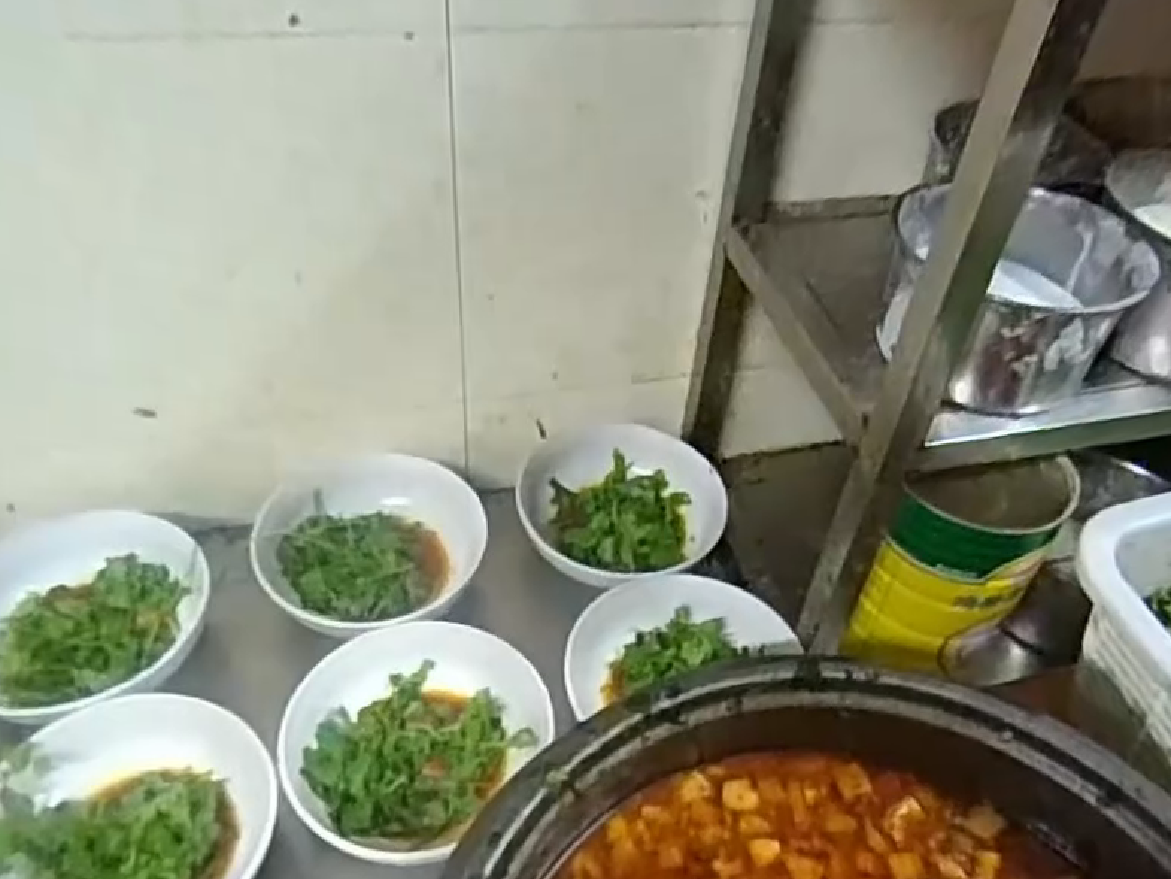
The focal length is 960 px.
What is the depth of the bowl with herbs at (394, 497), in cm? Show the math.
Opposite edges: (249, 545), (487, 545)
Physical span ≈ 19.6 cm
Apparent span = 487 − 249 = 238 px
Distance = focal length × physical span ÷ apparent span = 960 × 19.6 ÷ 238 = 79.1 cm
